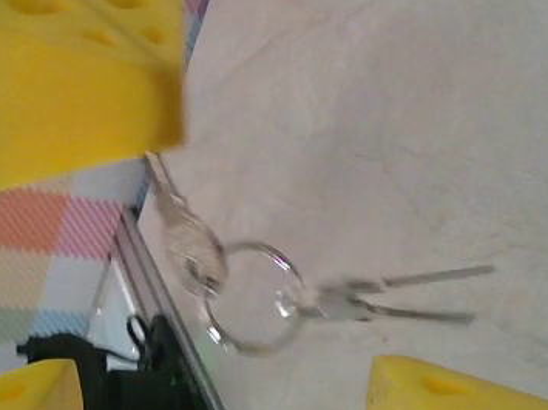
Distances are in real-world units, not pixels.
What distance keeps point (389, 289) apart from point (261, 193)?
165mm

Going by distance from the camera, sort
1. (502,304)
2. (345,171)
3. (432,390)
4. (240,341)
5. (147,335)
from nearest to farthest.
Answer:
(432,390) < (502,304) < (345,171) < (240,341) < (147,335)

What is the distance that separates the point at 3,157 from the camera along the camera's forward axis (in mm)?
99

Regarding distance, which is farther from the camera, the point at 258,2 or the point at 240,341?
the point at 258,2

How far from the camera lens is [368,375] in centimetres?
35.4

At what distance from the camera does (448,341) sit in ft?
1.014

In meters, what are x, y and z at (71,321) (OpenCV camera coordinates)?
(-0.282, 0.162, 0.832)

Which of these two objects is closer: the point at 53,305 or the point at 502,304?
the point at 502,304

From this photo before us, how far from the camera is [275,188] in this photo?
0.468 m

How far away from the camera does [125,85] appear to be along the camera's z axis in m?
0.096

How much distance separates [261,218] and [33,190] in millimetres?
379

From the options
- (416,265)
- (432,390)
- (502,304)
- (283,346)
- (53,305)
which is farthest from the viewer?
(53,305)

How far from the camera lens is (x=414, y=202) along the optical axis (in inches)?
13.45

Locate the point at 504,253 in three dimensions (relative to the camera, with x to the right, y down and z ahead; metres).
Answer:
(0.104, 0.022, 0.290)

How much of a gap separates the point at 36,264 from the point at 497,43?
2.116 ft

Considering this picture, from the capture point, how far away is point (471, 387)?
8.3cm

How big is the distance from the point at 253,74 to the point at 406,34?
7.47 inches

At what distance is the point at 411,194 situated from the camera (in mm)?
345

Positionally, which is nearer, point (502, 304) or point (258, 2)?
point (502, 304)

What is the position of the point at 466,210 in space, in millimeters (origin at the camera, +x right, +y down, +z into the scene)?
(94, 2, 311)

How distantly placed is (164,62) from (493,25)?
25.9 centimetres

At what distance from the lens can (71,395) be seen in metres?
0.090
